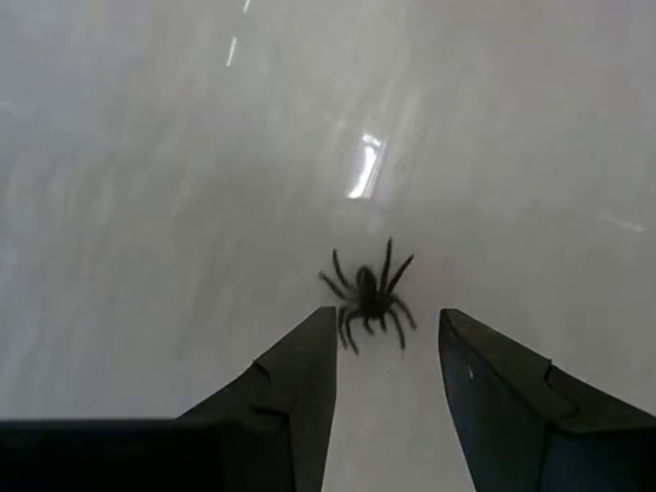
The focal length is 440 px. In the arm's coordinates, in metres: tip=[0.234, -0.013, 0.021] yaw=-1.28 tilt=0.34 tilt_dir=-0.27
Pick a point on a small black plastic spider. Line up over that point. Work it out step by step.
Small black plastic spider: at (371, 299)
Spot straight below the gripper: (367, 308)
Error right in the picture ≈ 0.001 m
Error up in the picture ≈ 0.002 m
Picture right, in the arm's axes = (cos(yaw), sin(yaw)) = (cos(-1.28), sin(-1.28)) = (0.287, -0.958)
Picture up, in the arm's axes = (-sin(yaw), cos(yaw)) = (0.958, 0.287)
Move = error right × picture right + error up × picture up = 0.001 × (0.287, -0.958) + 0.002 × (0.958, 0.287) = (0.002, 0.000) m
Goal = tip + move = (0.234, -0.013) + (0.002, 0.000) = (0.236, -0.013) m
Distance to move = √(0.002² + 0.000²) = 0.002 m
Lined up to begin with (within 0.02 m)? 0.002 < 0.02, so yes
